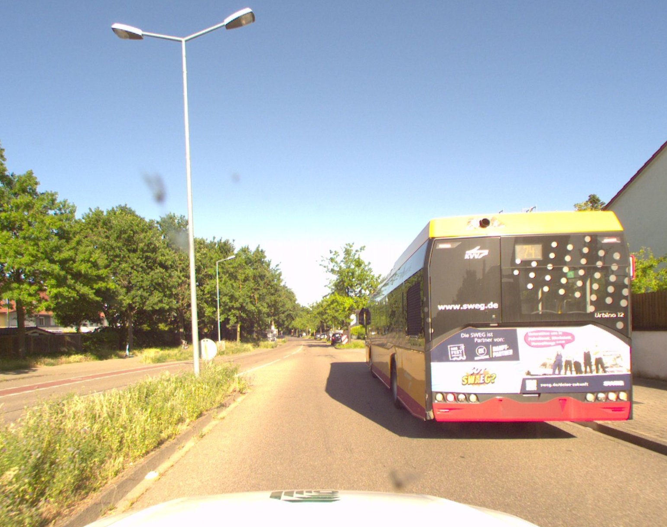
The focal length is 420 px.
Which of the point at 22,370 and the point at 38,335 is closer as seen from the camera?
the point at 22,370

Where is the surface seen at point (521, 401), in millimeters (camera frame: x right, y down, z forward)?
(2348, 1727, 5291)

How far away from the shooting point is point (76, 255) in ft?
85.3

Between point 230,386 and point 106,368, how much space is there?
20536 millimetres

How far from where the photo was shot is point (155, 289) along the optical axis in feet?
122

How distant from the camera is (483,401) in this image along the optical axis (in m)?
5.18

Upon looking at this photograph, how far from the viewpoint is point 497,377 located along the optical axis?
5.20 m

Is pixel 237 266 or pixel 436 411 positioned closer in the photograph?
pixel 436 411

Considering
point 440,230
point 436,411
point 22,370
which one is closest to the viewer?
point 436,411

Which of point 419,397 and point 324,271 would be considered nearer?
point 419,397

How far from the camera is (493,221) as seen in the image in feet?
19.0

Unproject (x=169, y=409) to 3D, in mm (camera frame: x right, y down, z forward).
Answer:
(-2391, 2076, 5686)

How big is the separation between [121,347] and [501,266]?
4295 cm

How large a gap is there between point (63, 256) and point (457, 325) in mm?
24396

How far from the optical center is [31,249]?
72.1 feet

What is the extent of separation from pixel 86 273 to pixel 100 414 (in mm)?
22790

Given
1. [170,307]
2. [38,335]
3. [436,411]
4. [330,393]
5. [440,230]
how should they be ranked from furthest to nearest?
[170,307], [38,335], [330,393], [440,230], [436,411]

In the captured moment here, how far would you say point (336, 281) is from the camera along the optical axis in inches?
1564

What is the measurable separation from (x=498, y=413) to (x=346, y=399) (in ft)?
16.0

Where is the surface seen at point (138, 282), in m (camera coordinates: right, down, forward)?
(-17.17, 1.61, 35.66)

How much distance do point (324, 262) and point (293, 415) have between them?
3536 centimetres

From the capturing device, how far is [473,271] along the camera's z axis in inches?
214

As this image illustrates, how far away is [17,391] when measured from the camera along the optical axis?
13875 millimetres
